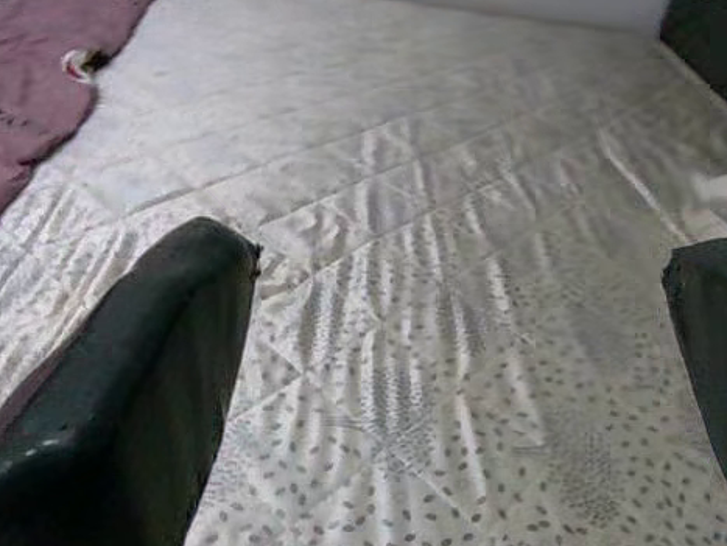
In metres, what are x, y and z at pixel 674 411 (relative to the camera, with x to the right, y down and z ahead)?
(0.286, 0.127, 0.571)

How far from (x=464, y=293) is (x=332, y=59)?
0.559 metres

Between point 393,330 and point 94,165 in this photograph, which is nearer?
point 393,330

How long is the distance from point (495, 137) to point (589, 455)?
1.731 feet

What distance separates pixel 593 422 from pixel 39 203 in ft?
1.929

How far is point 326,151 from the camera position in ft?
2.704

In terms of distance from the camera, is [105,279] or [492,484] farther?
[105,279]

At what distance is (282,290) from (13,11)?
0.692 meters

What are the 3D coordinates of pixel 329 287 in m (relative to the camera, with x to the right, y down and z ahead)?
(-0.033, 0.014, 0.637)

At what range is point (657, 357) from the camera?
623 millimetres

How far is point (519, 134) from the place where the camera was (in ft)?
3.074

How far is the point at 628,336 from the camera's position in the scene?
0.638m

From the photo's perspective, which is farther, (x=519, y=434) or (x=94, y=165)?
(x=94, y=165)

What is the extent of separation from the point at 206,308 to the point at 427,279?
0.588m

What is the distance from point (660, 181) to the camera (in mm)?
891

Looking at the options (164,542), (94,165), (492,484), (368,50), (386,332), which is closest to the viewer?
(164,542)

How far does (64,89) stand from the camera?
2.707 ft

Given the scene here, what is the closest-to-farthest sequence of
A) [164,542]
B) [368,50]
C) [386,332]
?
[164,542]
[386,332]
[368,50]

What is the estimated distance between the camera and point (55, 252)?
2.064 feet

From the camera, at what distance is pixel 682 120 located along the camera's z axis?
1052 millimetres

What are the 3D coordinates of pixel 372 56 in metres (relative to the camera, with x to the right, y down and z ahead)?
(0.017, -0.372, 1.074)

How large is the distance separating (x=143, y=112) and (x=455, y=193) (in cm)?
41.9

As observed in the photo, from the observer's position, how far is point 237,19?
111.2cm
